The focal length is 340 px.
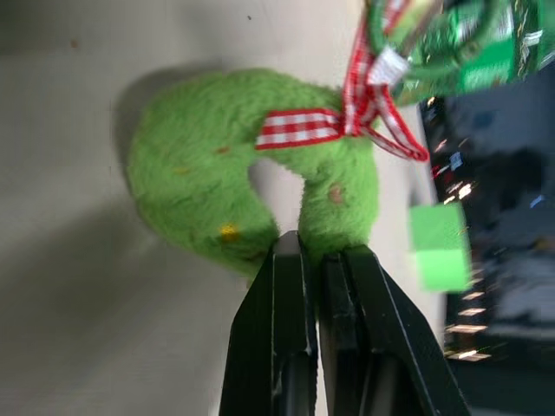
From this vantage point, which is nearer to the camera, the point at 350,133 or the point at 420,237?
the point at 350,133

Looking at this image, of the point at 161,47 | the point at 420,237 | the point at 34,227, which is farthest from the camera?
the point at 420,237

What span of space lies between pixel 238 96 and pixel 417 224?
343 mm

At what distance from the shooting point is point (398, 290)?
6.9 cm

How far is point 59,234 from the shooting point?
6.8 centimetres

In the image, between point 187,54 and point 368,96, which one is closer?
point 368,96

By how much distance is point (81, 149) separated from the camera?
73mm

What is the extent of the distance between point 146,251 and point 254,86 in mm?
48

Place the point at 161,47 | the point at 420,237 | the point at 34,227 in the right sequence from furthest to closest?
the point at 420,237 > the point at 161,47 > the point at 34,227

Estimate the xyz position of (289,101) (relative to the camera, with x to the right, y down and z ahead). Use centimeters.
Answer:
(0.3, -2.3, 7.3)

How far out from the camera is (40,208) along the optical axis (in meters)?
0.065

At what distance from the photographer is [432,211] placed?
1.189ft

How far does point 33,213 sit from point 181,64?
56 mm

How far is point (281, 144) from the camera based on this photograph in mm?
72

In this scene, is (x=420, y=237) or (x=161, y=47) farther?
(x=420, y=237)

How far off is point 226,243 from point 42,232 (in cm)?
3.8

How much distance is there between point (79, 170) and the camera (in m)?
0.072

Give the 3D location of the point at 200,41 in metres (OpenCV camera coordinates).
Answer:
(-0.022, -0.051, 0.103)

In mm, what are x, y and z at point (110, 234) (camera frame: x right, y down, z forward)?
(-37, 6, 78)

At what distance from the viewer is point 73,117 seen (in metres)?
0.072

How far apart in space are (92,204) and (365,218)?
2.43 inches

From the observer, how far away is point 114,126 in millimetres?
79
